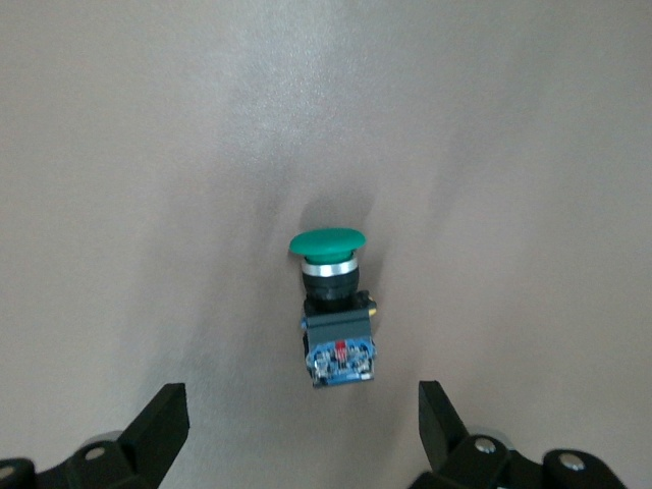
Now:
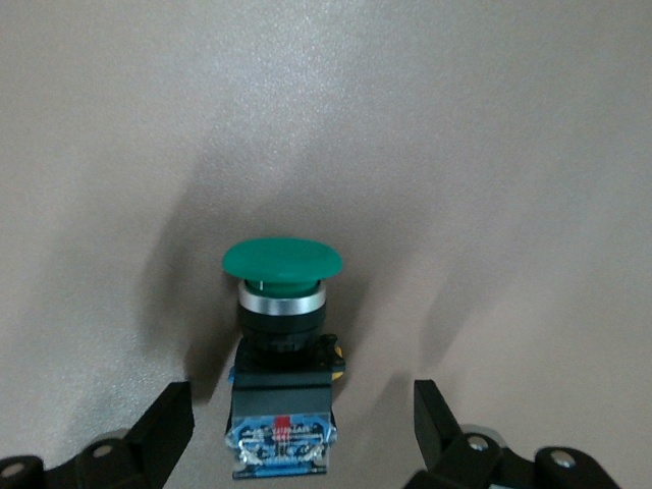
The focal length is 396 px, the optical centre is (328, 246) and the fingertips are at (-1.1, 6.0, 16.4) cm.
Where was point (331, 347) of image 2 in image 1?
[365, 297]
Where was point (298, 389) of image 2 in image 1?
[348, 323]
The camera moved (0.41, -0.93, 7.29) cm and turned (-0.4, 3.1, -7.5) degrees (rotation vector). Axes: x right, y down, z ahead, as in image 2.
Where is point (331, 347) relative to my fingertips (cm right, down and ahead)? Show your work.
In image 1: (365, 297)
Lens distortion: small
Without the rotation = (365, 297) rotated by (0.4, -3.1, 7.5) degrees = (337, 297)
Shift in y = 297 - 347 = -50 px
Pixels from centre = 297 - 246 = 51 px
Depth = (focal length * move down - pixels from centre * move ahead) / shift = (396 * (-0.93) - 51 * 7.29) / (-50) = (-368.28 - 371.79) / (-50) = -740.07 / (-50) = 14.8 cm
Right of the camera = (x - centre x) * depth / focal length = (331 - 328) * 14.8 / 396 = 0.1 cm
Down from the camera = (y - centre y) * depth / focal length = (347 - 246) * 14.8 / 396 = 3.8 cm
Offset = (right, down, depth) - fingertips = (0.1, 3.8, 14.8) - (-1.1, 6.0, 16.4) = (1.2, -2.2, -1.6) cm
Between the fingers? no
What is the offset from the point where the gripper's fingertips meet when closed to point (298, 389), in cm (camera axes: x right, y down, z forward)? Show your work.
In image 1: (348, 323)
Lens distortion: small
Without the rotation = (348, 323) rotated by (0.4, -3.1, 7.5) degrees = (317, 321)
Shift in y = 321 - 389 = -68 px
Pixels from centre = 321 - 246 = 75 px
Depth = (focal length * move down - pixels from centre * move ahead) / shift = (396 * (-0.93) - 75 * 7.29) / (-68) = (-368.28 - 546.75) / (-68) = -915.03 / (-68) = 13.5 cm
Right of the camera = (x - centre x) * depth / focal length = (298 - 328) * 13.5 / 396 = -1.0 cm
Down from the camera = (y - centre y) * depth / focal length = (389 - 246) * 13.5 / 396 = 4.9 cm
Offset = (right, down, depth) - fingertips = (-1.0, 4.9, 13.5) - (-1.1, 6.0, 16.4) = (0.1, -1.1, -2.9) cm
Between the fingers? maybe
